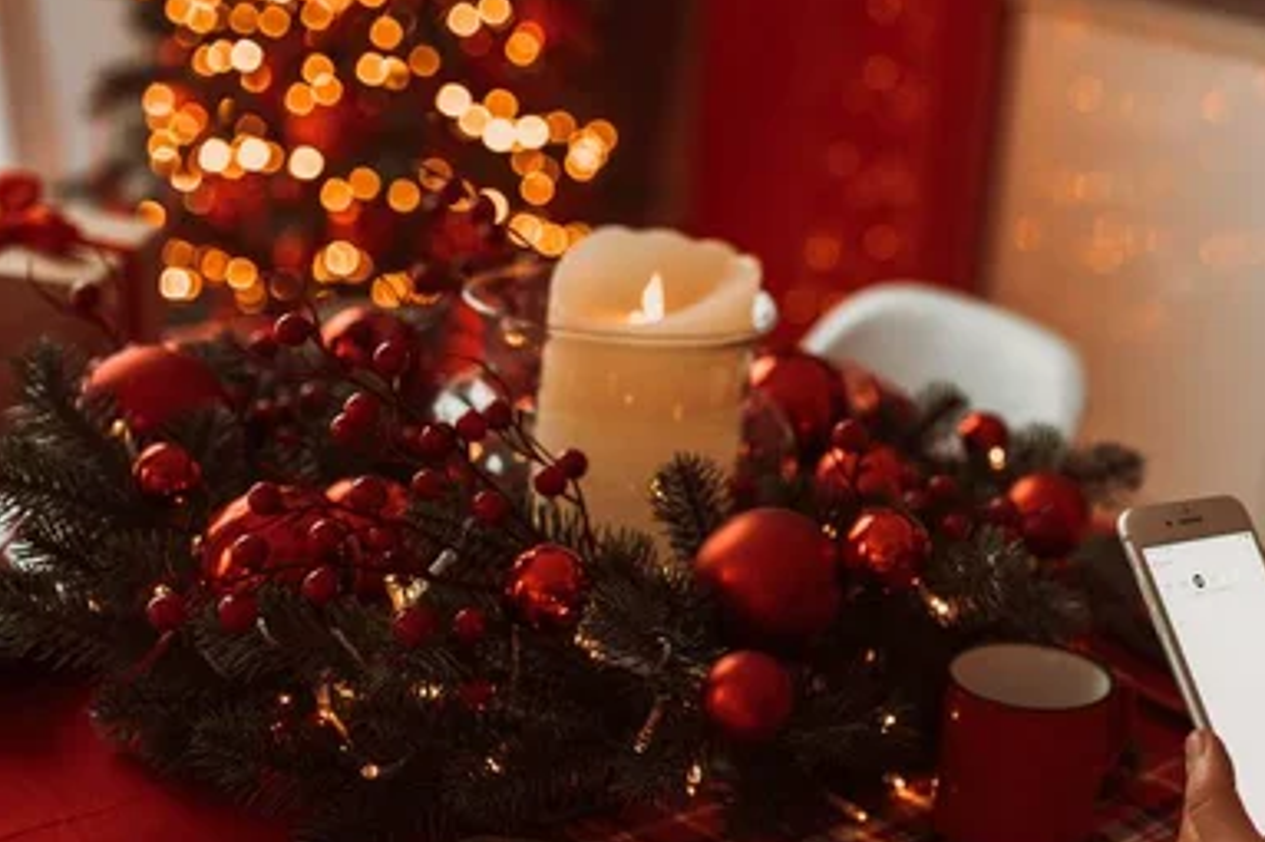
Query: Depth reading at the red ceramic mug in cm? Answer in JSON.
Result: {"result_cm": 148}
Query: Find the true width of the red christmas bauble at (x=771, y=572). Give it in cm. Answer in JSON.
Result: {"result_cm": 6}
Query: Could you tell me the width of the white pillar candle in cm? Answer in JSON.
Result: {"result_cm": 9}
Query: the depth at the smartphone in cm? Answer in JSON.
Result: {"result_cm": 144}
